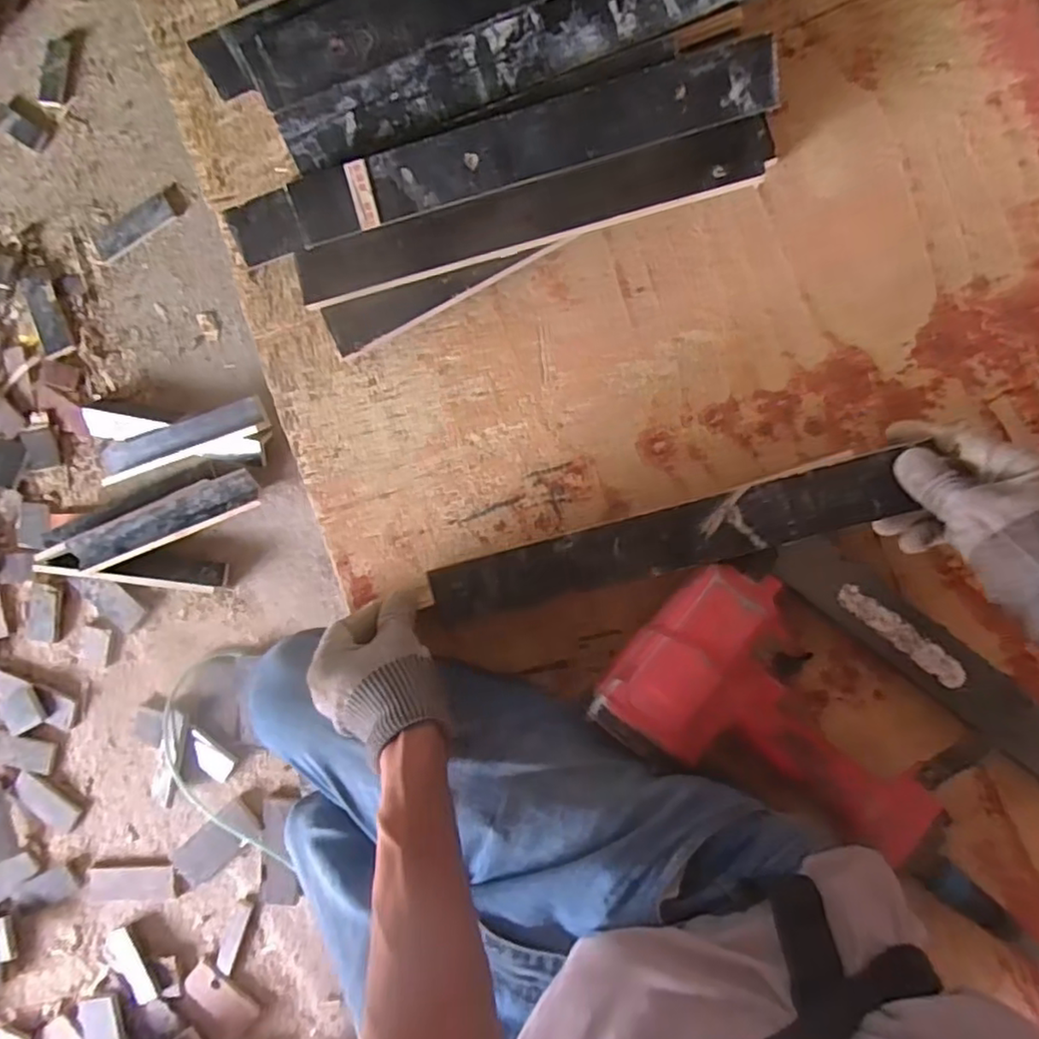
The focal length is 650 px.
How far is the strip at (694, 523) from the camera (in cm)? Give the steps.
Edge pixels: (435, 605), (896, 482)
Real span ≈ 35.3 cm
Apparent span = √((896 − 435)² + (605 − 482)²) = 477 px
Distance from the camera = focal length × real span ÷ apparent span = 650 × 35.3 ÷ 477 = 48.1 cm
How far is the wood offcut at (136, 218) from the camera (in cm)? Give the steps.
Edge pixels: (96, 252), (184, 193)
Real span ≈ 21.1 cm
Apparent span = √((184 − 96)² + (252 − 193)²) = 106 px
Distance from the camera = focal length × real span ÷ apparent span = 650 × 21.1 ÷ 106 = 129.4 cm
